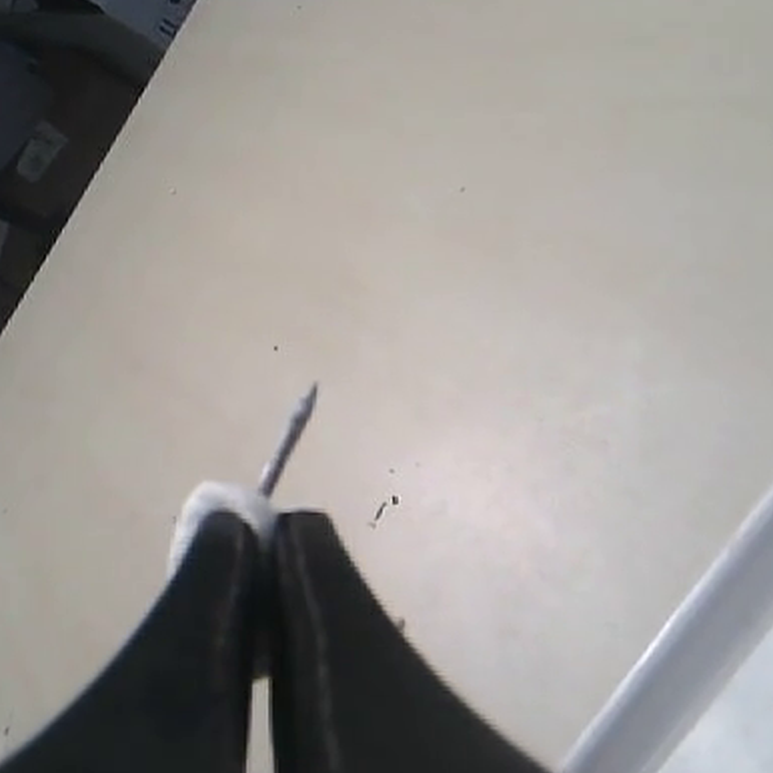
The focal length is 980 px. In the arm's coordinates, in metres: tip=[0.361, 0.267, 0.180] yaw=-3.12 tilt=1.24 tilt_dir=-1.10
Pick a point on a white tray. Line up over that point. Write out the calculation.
White tray: pixel (761, 719)
Going straight down, the gripper lands: right of the picture
Offset right in the picture ≈ -0.035 m
Offset up in the picture ≈ 0.029 m
Picture right, in the arm's axes = (cos(yaw), sin(yaw)) = (cos(-3.12), sin(-3.12)) = (-1.000, -0.022)
Picture up, in the arm's axes = (-sin(yaw), cos(yaw)) = (0.022, -1.000)
Move = offset right × picture right + offset up × picture up = -0.035 × (-1.000, -0.022) + 0.029 × (0.022, -1.000) = (0.036, -0.028) m
New position = tip + move = (0.361, 0.267) + (0.036, -0.028) = (0.397, 0.239) m
Distance to move = √(0.036² + (-0.028)²) = 0.046 m
Lined up already (within 0.02 m)? 0.046 ≥ 0.02, so no
